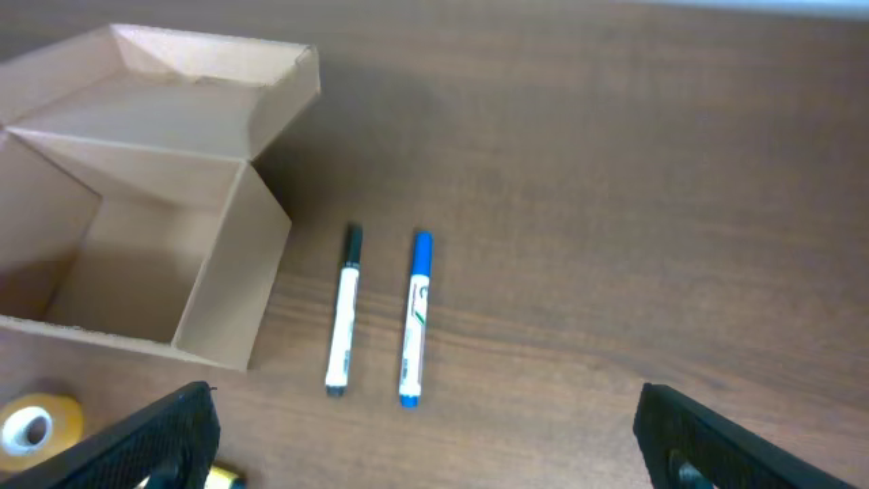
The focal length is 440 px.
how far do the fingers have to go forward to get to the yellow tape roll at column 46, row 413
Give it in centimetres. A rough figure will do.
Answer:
17cm along the approach axis.
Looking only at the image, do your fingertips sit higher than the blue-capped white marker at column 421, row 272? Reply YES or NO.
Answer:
NO.
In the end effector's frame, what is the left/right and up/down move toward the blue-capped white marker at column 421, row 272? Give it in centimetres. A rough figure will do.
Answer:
It's 1cm left and 10cm down in the gripper's frame.
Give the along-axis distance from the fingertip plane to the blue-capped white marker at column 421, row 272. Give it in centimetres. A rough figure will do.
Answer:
25cm in the pointing direction.
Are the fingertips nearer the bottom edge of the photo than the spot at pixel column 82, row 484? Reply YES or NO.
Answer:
NO.
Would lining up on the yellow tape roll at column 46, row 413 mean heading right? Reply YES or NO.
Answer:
NO
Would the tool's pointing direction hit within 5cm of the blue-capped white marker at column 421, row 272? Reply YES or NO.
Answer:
NO
